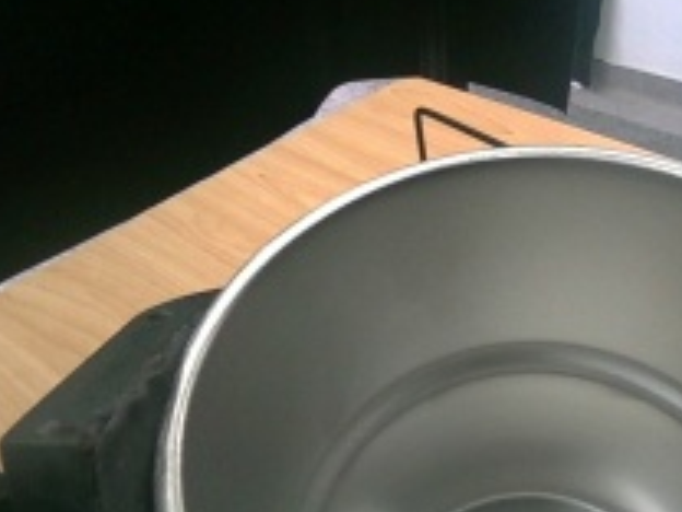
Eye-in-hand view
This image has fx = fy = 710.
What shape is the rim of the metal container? The rim is round.
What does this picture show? It shows a close view into a round grey metal container on a light wooden surface.
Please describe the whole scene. A large, round grey metal container with a shiny rim sits open and empty-looking on a light wooden surface, seen from above. A dark, blocky part is beside it on the left, and a thin black bent piece sticks up behind the rim. The background is mostly very dark, with a lighter patch at the upper right.
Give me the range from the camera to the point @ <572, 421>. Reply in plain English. It's about 0.11 metres away.
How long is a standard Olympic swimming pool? 50 metres
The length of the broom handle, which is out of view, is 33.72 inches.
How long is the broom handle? The broom handle is 33.72 inches long.
